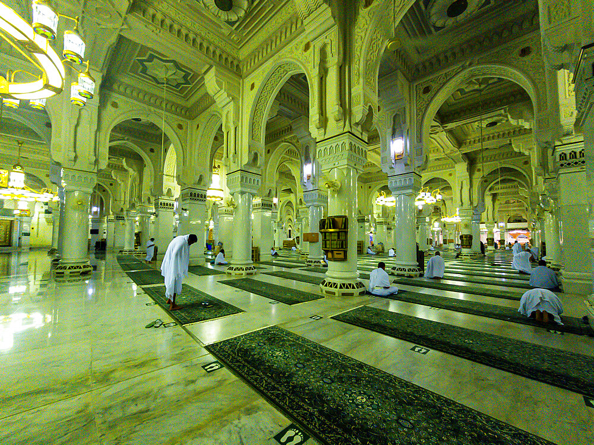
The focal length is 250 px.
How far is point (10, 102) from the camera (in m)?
4.539
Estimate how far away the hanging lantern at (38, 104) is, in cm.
462.1
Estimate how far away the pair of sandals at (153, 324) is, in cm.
294.9
